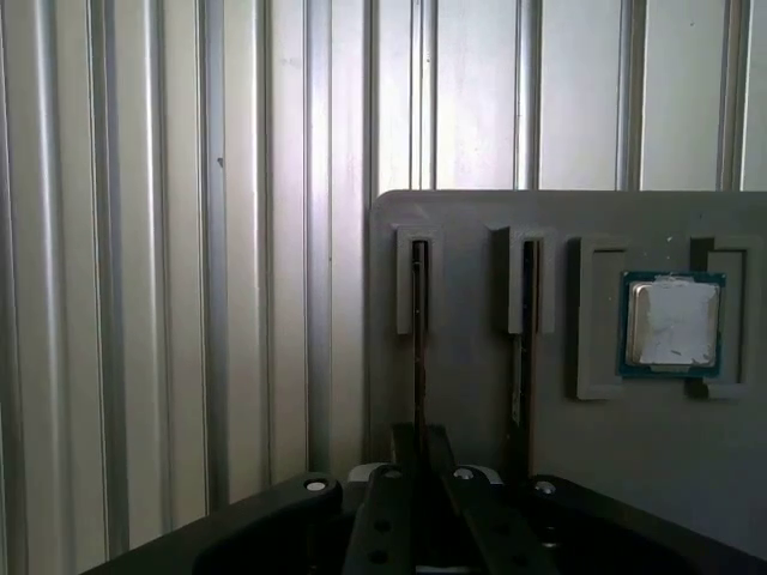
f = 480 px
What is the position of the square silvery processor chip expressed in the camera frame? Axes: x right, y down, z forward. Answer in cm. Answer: [10.0, 1.0, 16.3]
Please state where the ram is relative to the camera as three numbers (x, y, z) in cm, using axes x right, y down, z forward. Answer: [1.2, 1.9, 16.6]
